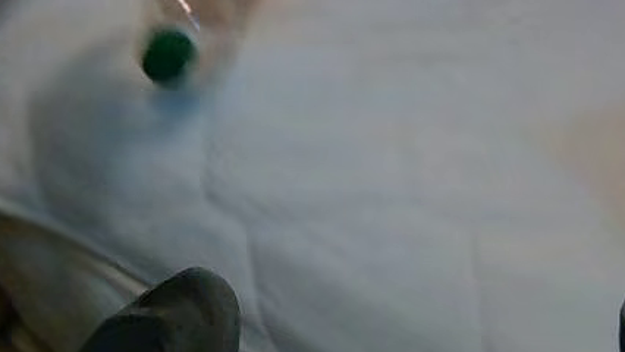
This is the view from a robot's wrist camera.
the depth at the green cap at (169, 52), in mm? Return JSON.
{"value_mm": 365}

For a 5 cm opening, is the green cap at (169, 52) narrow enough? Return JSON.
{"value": true}

